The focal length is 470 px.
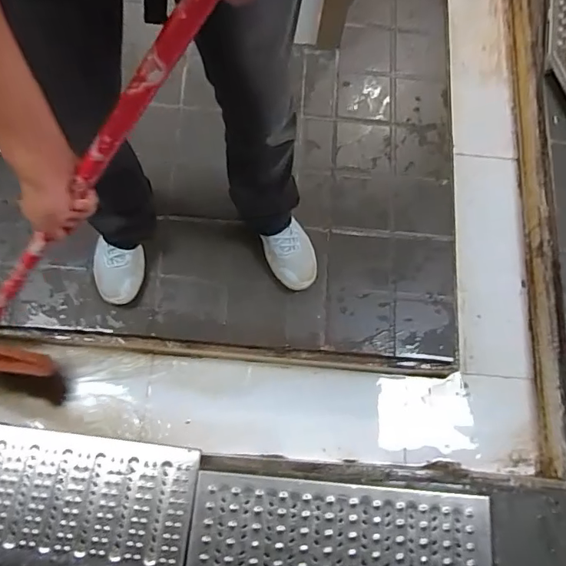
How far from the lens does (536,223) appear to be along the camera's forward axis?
1184mm

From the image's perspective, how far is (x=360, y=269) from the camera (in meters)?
1.070

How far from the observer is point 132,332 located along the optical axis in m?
0.985

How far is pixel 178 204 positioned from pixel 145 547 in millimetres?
705

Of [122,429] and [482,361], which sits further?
[482,361]

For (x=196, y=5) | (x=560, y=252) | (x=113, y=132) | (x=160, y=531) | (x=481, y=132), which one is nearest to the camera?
(x=196, y=5)

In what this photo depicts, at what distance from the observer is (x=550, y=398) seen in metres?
1.043

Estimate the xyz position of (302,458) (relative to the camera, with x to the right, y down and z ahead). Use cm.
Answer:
(4.1, 38.3, 101.2)

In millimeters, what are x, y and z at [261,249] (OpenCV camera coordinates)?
(-49, -71, 1050)

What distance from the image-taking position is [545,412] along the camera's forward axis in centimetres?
104.9

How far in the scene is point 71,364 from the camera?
1.032 metres

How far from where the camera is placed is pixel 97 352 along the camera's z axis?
1.056 meters

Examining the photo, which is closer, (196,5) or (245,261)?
(196,5)

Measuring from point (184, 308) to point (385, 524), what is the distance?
0.587 meters

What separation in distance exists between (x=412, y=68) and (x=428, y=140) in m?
0.227

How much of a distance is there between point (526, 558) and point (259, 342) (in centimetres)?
67.5

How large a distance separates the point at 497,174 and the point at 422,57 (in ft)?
1.206

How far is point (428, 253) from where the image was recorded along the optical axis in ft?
3.556

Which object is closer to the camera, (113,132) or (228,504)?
(113,132)

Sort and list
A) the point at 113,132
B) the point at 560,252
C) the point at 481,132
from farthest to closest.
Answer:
1. the point at 481,132
2. the point at 560,252
3. the point at 113,132

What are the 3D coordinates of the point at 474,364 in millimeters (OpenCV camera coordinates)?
(452, 196, 1124)

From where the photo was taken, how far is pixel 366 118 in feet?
3.933

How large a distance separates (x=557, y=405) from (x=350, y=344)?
46.7 centimetres
